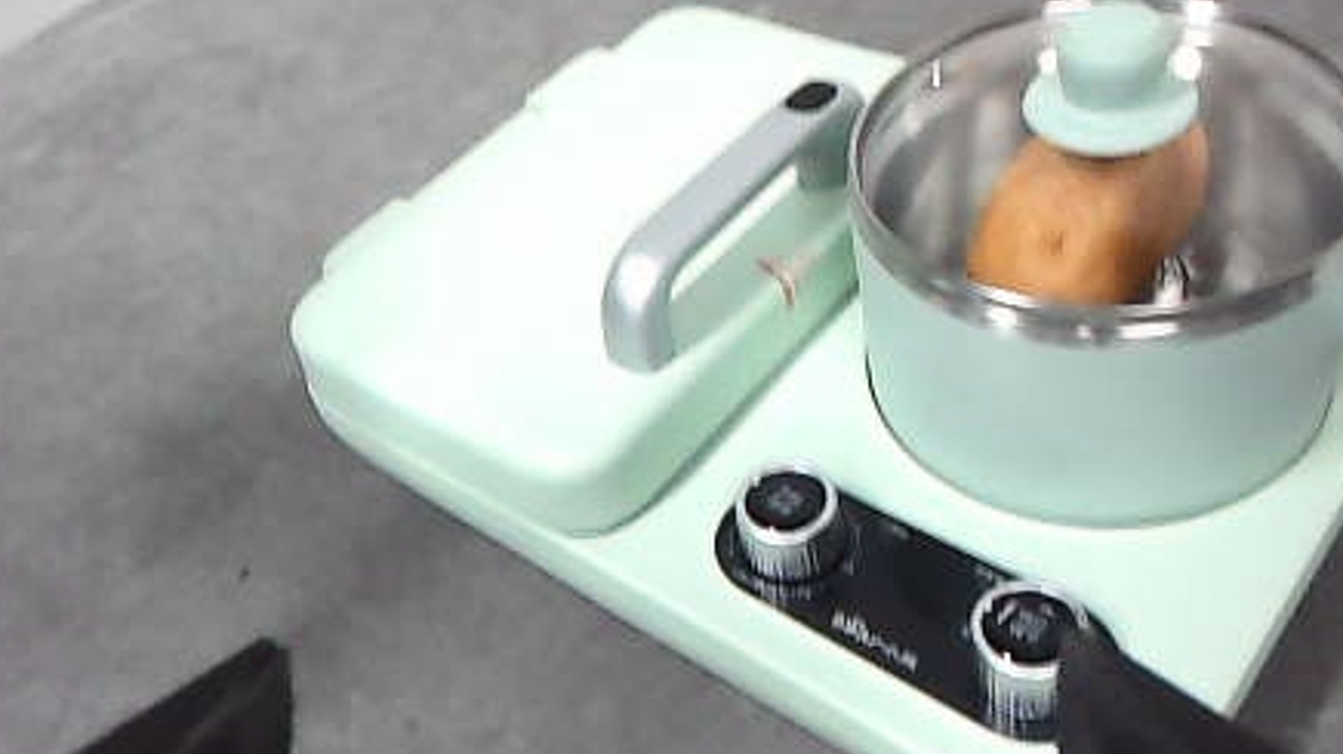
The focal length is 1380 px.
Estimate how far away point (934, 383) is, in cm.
42.9
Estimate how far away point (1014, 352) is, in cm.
39.4
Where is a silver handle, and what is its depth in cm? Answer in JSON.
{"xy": [808, 124], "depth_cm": 49.0}
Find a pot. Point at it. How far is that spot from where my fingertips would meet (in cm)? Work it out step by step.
Where the fingertips would meet: at (682, 683), depth ≈ 12.3 cm
Pot: at (1135, 413), depth ≈ 39.7 cm
Ahead = object depth - fingertip depth = 39.7 - 12.3 = 27.4 cm
Right of the fingertips ≈ 13.1 cm
Down from the fingertips ≈ -1.1 cm
Total distance = sqrt(ahead^2 + right^2 + down^2) = sqrt(27.4^2 + 13.1^2 + (-1.1)^2) = 30.4 cm
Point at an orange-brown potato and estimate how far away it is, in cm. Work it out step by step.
Location: (1073, 229)
Edges: (984, 213), (1196, 213)
Apparent span = 1196 - 984 = 212 px
Real span ≈ 6.6 cm
Distance = focal length * real span / apparent span = 1380 * 6.6 / 212 = 43.0 cm
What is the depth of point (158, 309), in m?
0.686
